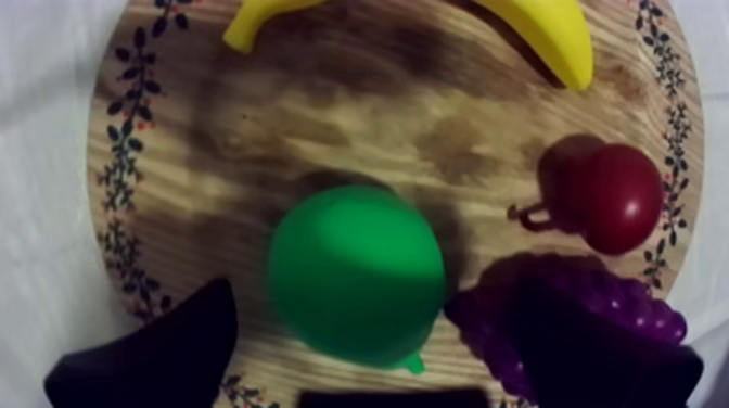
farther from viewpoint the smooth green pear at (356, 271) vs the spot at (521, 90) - the spot at (521, 90)
